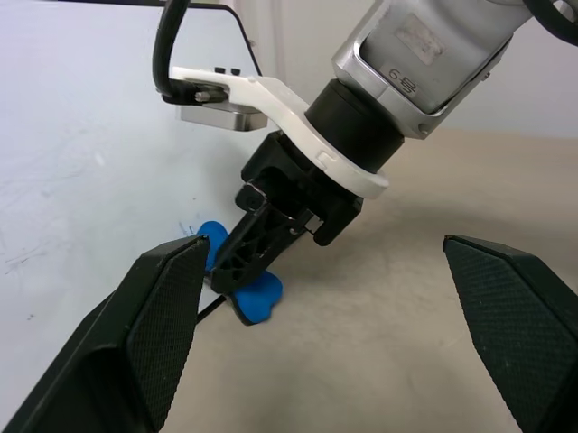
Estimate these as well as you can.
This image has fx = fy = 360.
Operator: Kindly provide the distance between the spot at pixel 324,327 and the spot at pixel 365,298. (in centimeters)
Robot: 3.6
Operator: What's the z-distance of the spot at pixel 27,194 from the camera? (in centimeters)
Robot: 18.1
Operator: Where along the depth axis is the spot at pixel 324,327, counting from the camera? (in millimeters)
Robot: 212
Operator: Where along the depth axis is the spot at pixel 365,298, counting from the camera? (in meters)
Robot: 0.231
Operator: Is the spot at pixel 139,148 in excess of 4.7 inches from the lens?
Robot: yes
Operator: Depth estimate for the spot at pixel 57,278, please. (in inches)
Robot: 7.0
